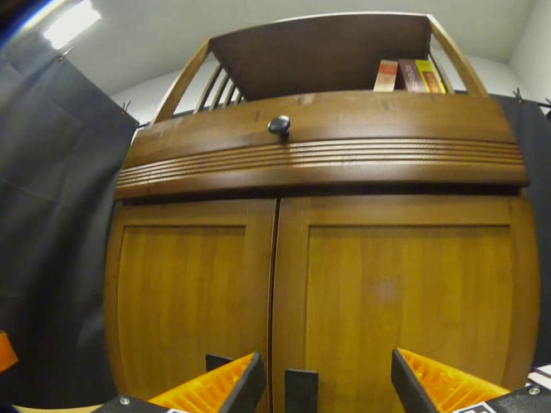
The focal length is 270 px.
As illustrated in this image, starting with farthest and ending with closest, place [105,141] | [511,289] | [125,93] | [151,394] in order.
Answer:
[125,93]
[105,141]
[151,394]
[511,289]

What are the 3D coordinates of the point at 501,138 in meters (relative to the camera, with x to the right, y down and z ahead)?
(0.267, -0.104, 0.227)

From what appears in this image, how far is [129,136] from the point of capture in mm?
1163

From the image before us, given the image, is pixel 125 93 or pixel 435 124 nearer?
pixel 435 124

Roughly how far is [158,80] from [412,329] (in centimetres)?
238.7

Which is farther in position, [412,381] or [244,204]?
[244,204]

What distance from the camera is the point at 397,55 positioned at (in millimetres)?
569

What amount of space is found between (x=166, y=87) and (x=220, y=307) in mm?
1995

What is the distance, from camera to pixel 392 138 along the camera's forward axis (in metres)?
0.276

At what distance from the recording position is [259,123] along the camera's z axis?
1.152 ft

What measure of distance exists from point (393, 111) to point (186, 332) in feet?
1.329

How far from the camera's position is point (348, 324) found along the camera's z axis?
0.224 metres

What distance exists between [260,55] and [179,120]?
0.452 m

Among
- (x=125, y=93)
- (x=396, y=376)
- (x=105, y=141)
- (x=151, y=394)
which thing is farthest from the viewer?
(x=125, y=93)

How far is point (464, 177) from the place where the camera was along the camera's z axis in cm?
22.7

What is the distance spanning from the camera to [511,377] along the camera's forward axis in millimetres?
130

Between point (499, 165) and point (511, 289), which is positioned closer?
point (511, 289)

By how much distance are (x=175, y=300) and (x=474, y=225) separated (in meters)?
0.357

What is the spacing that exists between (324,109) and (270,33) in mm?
475

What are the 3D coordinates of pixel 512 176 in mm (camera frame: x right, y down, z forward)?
(256, -47, 205)

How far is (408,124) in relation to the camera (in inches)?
10.92

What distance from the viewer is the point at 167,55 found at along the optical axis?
181.2cm

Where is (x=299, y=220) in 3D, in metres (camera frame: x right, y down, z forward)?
(0.025, 0.016, 0.281)
